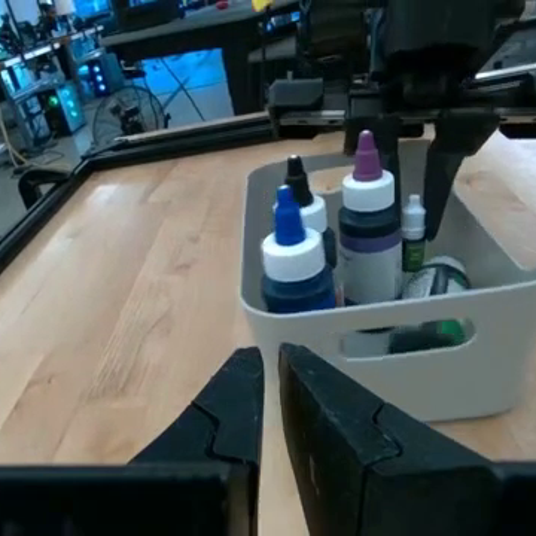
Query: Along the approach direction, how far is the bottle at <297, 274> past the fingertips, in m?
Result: 0.107 metres.
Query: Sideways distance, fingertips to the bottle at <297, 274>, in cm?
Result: Right 2.4 centimetres.
